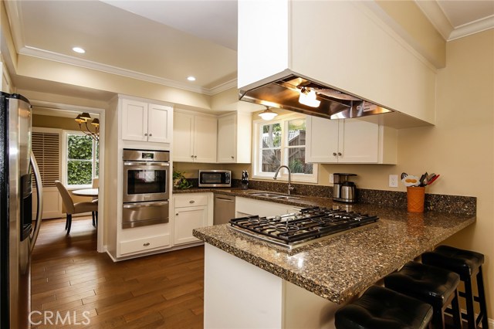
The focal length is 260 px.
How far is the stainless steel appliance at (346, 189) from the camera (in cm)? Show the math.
Edges: (344, 173), (344, 202)
Actual size ≈ 31.0 cm
Apparent size = 202 - 173 = 29 px
Depth = focal length * actual size / apparent size = 260 * 31.0 / 29 = 277.9 cm
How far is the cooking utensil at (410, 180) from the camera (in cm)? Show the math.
Edges: (401, 181), (418, 180)
Actual size ≈ 14.8 cm
Apparent size = sqrt((418 - 401)^2 + (181 - 180)^2) = 17 px
Depth = focal length * actual size / apparent size = 260 * 14.8 / 17 = 226.4 cm
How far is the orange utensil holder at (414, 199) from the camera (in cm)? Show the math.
Edges: (416, 186), (416, 213)
Actual size ≈ 22.3 cm
Apparent size = 213 - 186 = 27 px
Depth = focal length * actual size / apparent size = 260 * 22.3 / 27 = 214.7 cm
